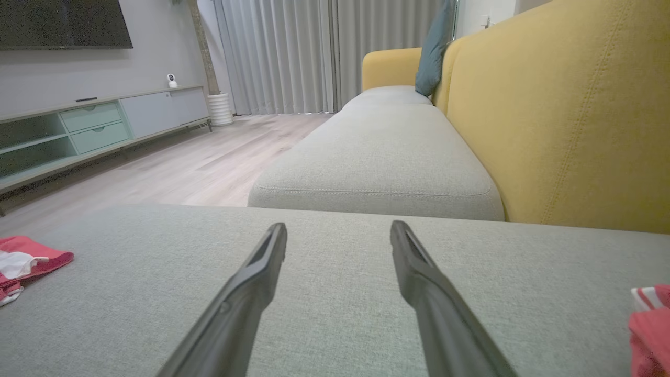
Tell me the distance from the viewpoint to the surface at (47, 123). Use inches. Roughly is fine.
~63 in.
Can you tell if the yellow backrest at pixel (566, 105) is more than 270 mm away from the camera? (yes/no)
Yes.
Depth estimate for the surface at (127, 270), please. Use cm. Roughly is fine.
~28 cm.
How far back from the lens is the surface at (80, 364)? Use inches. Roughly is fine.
~7 in.
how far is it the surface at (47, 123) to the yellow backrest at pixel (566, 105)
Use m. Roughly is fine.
~2.59 m.
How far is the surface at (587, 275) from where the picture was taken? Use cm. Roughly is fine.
~23 cm.
